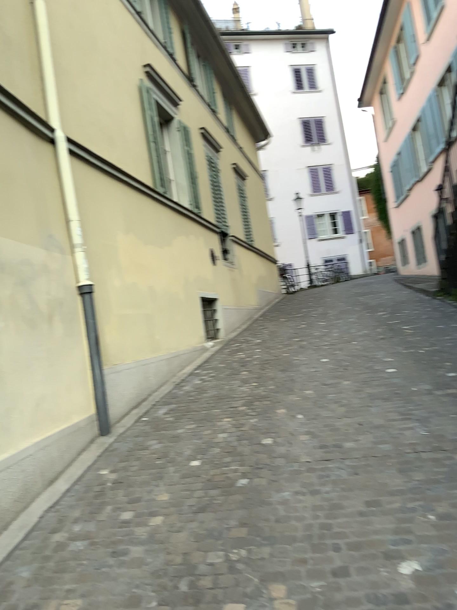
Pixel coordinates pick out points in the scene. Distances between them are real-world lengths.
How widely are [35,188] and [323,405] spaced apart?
10.4 feet

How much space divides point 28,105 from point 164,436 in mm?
3140

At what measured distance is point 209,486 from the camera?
3.32 m

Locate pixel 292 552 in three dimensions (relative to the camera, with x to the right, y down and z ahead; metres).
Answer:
(0.31, 1.22, 2.47)

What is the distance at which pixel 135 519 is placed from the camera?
2.99 metres

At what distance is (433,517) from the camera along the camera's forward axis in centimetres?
263

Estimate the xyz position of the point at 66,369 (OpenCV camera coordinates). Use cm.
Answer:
(-137, 56, 426)

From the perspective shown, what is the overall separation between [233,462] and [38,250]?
2257mm

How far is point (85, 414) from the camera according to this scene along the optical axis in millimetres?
4461

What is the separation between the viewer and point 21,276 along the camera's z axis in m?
3.75

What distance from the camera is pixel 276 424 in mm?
4363

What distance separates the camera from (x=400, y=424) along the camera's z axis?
3.98m

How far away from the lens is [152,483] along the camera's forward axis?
3469mm

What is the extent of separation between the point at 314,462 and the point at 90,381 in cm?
227

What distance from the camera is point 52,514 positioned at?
3213mm

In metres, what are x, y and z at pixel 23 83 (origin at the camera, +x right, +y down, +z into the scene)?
(-1.80, -1.93, 4.45)

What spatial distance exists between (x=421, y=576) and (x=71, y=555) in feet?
5.79

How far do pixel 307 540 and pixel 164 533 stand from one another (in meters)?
0.79
